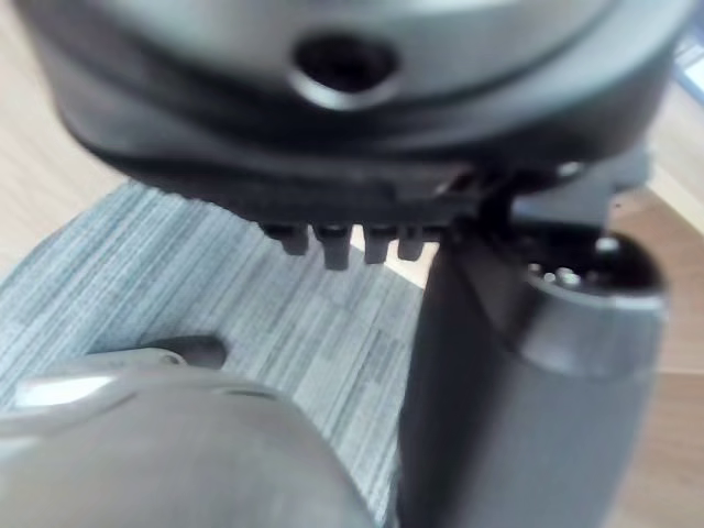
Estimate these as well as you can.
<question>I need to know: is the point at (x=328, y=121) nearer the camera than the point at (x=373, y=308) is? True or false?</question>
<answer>True</answer>
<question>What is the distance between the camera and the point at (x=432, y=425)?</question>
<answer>6.2 cm</answer>
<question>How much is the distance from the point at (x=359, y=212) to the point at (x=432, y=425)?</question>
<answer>4.2 cm</answer>
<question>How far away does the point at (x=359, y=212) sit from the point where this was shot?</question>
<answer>6.0 cm</answer>
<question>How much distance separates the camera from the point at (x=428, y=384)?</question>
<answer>6.3 cm</answer>
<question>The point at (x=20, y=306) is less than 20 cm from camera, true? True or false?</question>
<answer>False</answer>
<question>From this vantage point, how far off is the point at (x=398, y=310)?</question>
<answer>63.5 cm</answer>
